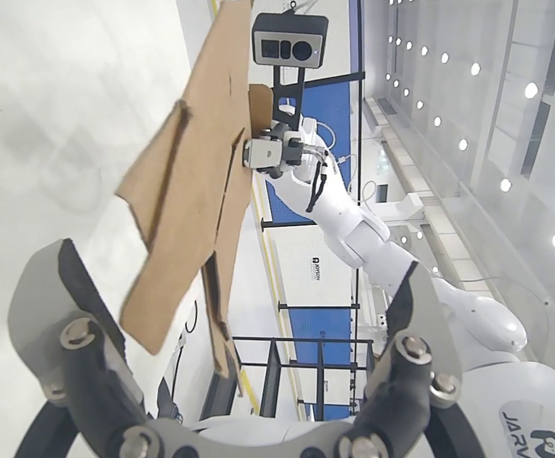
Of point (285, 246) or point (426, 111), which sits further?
point (426, 111)

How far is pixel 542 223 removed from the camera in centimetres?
390.3

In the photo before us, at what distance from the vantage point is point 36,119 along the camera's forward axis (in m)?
0.243

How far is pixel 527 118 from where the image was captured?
4044 millimetres

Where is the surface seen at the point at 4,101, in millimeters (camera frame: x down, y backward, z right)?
(-100, -214, -211)

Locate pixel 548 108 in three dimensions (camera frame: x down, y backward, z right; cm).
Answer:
(-144.8, -374.1, 324.0)

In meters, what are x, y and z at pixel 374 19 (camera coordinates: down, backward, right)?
(-4.166, -6.292, 1.944)

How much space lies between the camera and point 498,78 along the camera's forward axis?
4387 millimetres

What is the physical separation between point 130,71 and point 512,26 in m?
5.444

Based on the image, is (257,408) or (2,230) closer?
(2,230)

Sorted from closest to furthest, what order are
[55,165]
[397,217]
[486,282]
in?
[55,165], [486,282], [397,217]

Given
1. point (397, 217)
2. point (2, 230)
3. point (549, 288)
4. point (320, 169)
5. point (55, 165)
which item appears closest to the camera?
point (2, 230)

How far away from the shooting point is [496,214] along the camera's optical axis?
467.0cm

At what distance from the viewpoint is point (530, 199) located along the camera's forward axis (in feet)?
13.379

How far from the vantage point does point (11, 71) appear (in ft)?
0.725

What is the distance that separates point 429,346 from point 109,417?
0.084 m

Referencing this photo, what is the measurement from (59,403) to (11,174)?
0.231m

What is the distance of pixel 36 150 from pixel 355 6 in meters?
2.878

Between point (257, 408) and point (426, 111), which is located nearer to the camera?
point (257, 408)

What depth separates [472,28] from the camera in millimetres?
4756

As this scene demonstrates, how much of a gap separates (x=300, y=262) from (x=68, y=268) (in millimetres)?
3850

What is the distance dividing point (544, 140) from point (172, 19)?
15.808 ft

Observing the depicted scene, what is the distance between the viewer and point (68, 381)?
64mm
